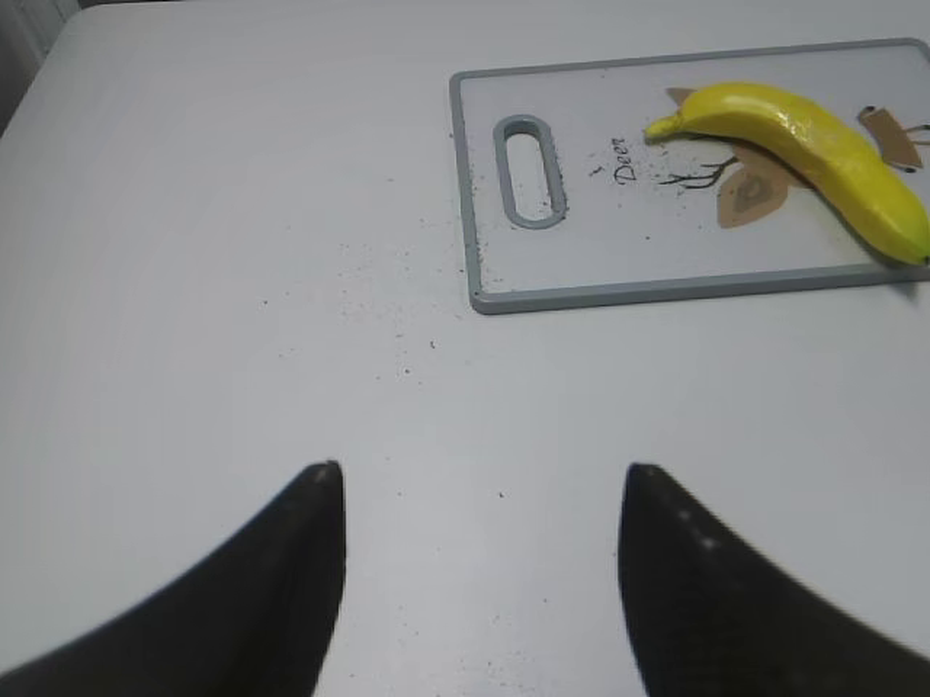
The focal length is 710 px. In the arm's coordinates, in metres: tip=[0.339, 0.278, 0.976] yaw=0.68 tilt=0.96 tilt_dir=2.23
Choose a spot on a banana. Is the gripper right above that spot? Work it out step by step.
Banana: at (770, 116)
Spot straight below the gripper: below the image
Error right in the image ~ 0.189 m
Error up in the image ~ 0.328 m
Image right, in the arm's axes = (cos(yaw), sin(yaw)) = (cos(0.68), sin(0.68)) = (0.778, 0.629)
Image up, in the arm's axes = (-sin(yaw), cos(yaw)) = (-0.629, 0.778)
Move = error right * image right + error up * image up = 0.189 * (0.778, 0.629) + 0.328 * (-0.629, 0.778) = (-0.059, 0.374) m
New position = tip + move = (0.339, 0.278) + (-0.059, 0.374) = (0.280, 0.652) m
Distance to move = sqrt((-0.059)**2 + 0.374**2) = 0.379 m
Lined up (within 0.02 m)? 0.379 >= 0.02, so no
